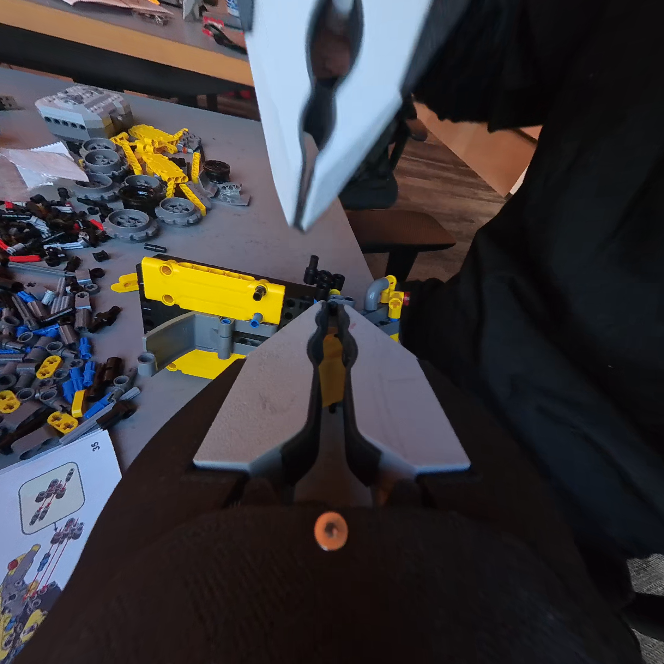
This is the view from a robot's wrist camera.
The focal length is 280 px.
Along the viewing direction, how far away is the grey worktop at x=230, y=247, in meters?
Somewhere near 0.277 m.
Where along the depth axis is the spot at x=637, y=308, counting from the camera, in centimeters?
About 16.9 cm.
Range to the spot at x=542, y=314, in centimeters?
Looks like 21.9 cm.
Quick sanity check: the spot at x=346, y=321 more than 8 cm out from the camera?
yes
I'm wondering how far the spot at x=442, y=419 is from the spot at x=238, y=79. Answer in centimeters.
Somewhere around 63.7 cm.
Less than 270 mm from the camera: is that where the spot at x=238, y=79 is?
no
